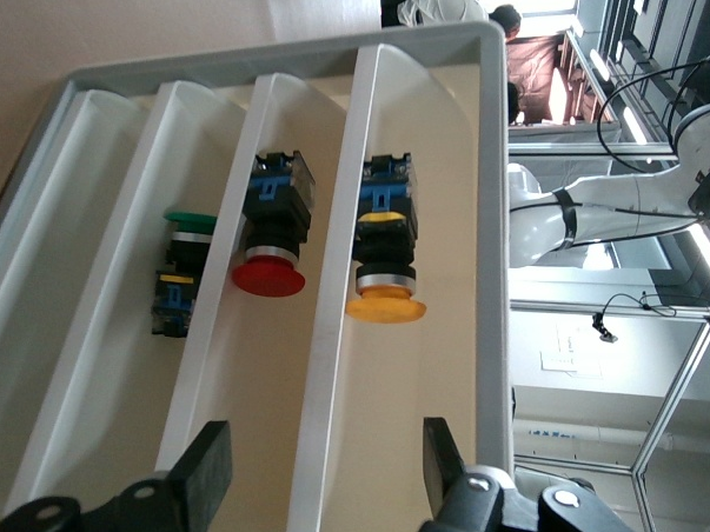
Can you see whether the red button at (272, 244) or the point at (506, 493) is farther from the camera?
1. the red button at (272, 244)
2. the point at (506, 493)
1
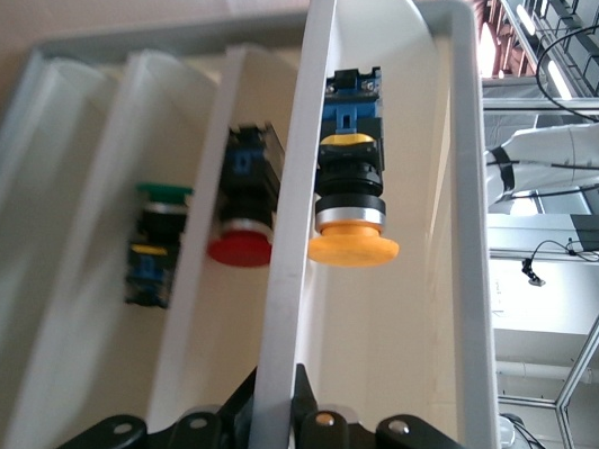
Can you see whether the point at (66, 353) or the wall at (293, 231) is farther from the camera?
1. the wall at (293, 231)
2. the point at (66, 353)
2
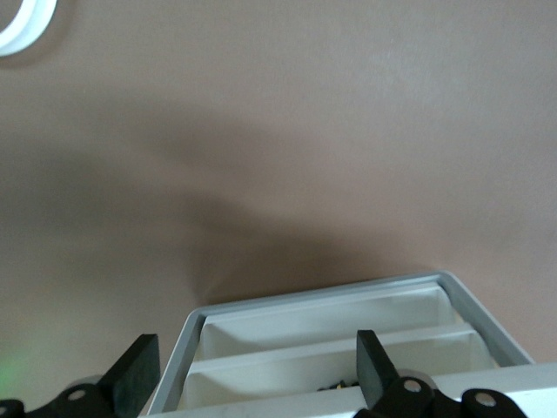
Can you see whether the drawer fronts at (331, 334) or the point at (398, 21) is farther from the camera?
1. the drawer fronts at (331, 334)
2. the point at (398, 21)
1
